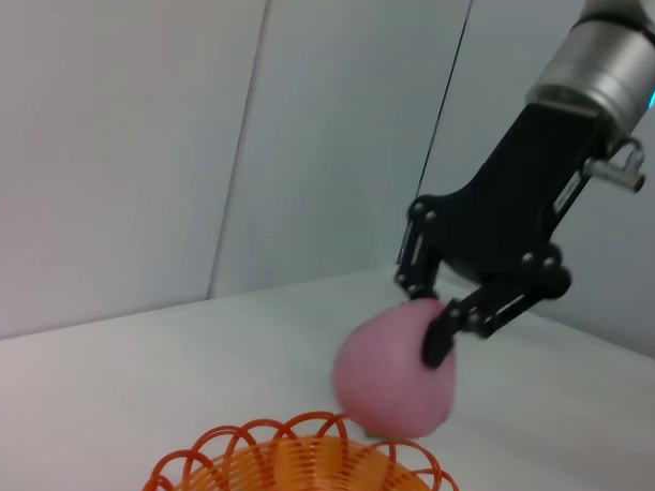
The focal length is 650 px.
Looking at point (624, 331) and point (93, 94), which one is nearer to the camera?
point (93, 94)

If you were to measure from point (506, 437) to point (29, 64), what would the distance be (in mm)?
413

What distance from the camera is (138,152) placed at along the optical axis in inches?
19.49

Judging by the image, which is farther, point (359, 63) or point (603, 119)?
point (359, 63)

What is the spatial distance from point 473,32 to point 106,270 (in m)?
0.560

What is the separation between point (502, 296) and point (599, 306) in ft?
1.758

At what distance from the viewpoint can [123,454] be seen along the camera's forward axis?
0.362 metres

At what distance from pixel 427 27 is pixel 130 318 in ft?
1.563

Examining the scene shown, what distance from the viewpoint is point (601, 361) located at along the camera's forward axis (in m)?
0.707

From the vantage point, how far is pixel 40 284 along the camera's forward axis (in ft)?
1.530

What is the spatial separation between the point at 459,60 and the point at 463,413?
0.503 meters

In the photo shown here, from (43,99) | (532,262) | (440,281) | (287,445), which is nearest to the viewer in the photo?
(532,262)

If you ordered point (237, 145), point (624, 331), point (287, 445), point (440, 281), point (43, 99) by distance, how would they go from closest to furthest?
1. point (287, 445)
2. point (43, 99)
3. point (237, 145)
4. point (624, 331)
5. point (440, 281)

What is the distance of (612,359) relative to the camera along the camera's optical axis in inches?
28.47

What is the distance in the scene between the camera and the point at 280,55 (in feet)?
1.910

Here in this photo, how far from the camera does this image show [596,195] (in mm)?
775

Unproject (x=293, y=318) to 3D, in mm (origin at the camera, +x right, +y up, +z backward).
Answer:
(-33, -70, -619)

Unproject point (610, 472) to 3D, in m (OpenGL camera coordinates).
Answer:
(0.202, -0.162, -0.470)

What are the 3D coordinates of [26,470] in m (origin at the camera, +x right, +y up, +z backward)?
(-0.152, -0.114, -0.332)

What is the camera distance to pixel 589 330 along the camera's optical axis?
0.799 metres

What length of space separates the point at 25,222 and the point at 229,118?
0.191m

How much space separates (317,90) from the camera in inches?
25.18
